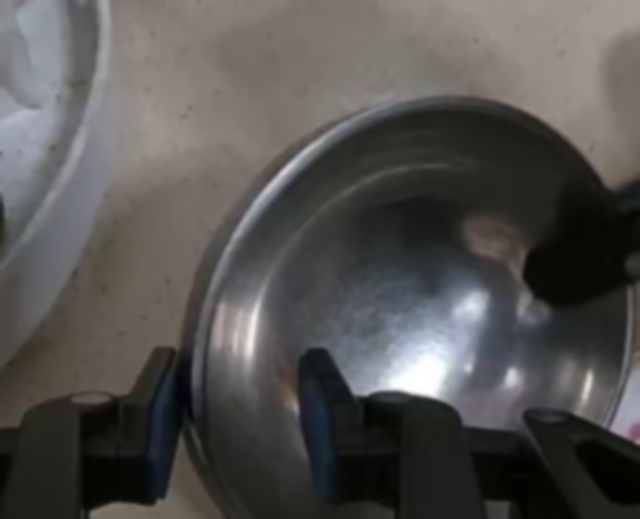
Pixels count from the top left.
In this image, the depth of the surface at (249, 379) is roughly 6.3 inches.
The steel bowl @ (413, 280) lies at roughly 7.1 inches from the camera.
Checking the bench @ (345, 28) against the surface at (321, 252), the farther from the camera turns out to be the bench @ (345, 28).
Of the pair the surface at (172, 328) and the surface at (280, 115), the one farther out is the surface at (280, 115).
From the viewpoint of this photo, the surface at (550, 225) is 7.2 inches away.
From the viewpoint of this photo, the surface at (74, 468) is 3.2 inches away.
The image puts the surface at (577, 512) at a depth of 2.9 inches.
